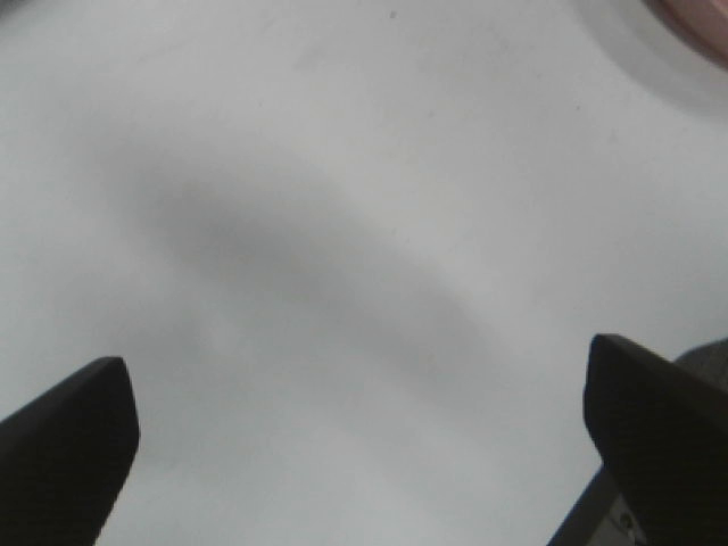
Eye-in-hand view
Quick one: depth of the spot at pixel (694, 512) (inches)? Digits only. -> 3.5
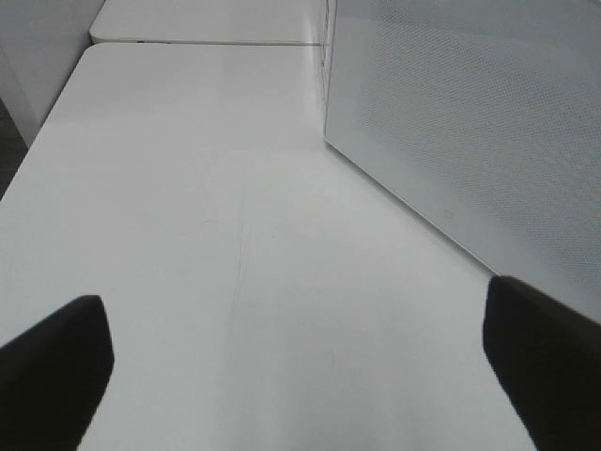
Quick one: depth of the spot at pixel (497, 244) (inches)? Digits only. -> 16.4
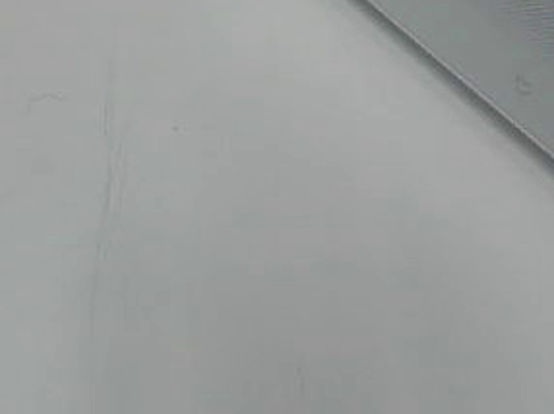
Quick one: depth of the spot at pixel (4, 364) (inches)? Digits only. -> 15.4
